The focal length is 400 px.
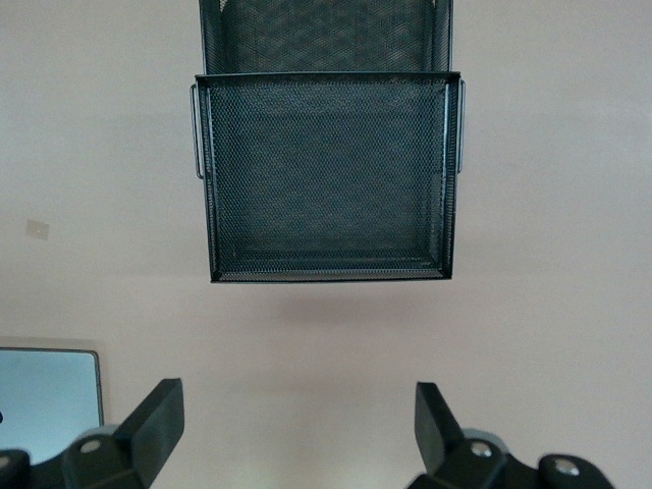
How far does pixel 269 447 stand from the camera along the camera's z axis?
23.96 inches

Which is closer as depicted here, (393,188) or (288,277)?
(288,277)

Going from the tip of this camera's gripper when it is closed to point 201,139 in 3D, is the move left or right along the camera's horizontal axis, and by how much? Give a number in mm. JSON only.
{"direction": "left", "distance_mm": 115}

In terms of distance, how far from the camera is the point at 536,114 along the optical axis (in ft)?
1.710

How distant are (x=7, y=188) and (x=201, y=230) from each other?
0.875 feet

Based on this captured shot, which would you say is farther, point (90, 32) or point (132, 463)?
point (90, 32)

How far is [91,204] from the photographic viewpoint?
53.6cm

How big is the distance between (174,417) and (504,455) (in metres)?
0.110

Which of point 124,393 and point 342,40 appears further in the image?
point 124,393

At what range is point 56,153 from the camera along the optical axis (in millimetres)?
523

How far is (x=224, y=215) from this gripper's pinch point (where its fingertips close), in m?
0.295

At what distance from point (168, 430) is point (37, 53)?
573mm

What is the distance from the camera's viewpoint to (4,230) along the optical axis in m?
0.541

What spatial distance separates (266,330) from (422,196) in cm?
29.0

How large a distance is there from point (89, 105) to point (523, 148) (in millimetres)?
579

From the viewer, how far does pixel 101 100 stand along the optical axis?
0.511m

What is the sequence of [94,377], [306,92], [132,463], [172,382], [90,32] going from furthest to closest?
[94,377]
[90,32]
[306,92]
[172,382]
[132,463]

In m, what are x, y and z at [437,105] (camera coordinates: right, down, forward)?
(0.118, -0.153, 0.426)

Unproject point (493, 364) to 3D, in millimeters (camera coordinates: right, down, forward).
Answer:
(247, 177, 586)

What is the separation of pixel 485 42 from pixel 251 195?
0.358 metres

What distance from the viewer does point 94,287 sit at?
558 millimetres

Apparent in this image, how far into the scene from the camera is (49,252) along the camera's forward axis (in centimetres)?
54.8

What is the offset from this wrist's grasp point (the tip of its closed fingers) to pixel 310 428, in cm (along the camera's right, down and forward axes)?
(-1.7, 22.0, 43.9)

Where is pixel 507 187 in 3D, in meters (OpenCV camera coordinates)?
(0.246, -0.080, 0.539)

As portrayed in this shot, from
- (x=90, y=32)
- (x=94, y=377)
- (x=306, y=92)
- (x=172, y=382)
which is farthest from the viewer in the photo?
(x=94, y=377)

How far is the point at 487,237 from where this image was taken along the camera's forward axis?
55.1 cm

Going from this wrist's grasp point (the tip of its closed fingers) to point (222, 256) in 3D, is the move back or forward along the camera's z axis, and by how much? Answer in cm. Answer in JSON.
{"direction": "forward", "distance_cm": 26.0}
